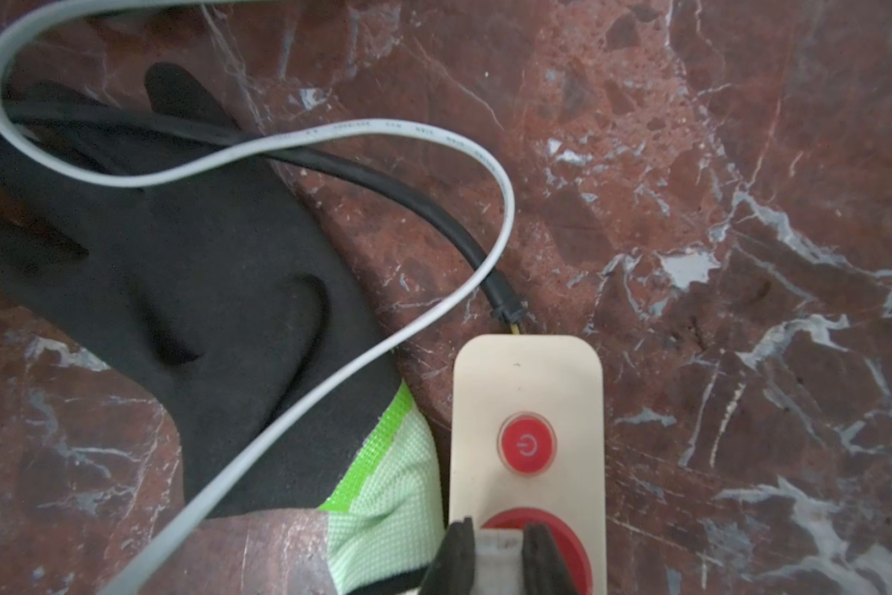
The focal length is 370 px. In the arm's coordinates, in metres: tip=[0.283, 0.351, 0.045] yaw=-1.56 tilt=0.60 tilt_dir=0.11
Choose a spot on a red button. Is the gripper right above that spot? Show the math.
Red button: at (527, 443)
Spot straight below the gripper: (497, 537)
Error right in the image ~ 0.008 m
Error up in the image ~ 0.020 m
Image right, in the arm's axes = (cos(yaw), sin(yaw)) = (cos(-1.56), sin(-1.56)) = (0.011, -1.000)
Image up, in the arm's axes = (-sin(yaw), cos(yaw)) = (1.000, 0.011)
Move = error right * image right + error up * image up = 0.008 * (0.011, -1.000) + 0.020 * (1.000, 0.011) = (0.020, -0.008) m
Target = tip + move = (0.283, 0.351) + (0.020, -0.008) = (0.303, 0.343) m
Distance to move = sqrt(0.020**2 + (-0.008)**2) = 0.022 m
Lined up (within 0.02 m)? 0.022 >= 0.02, so no
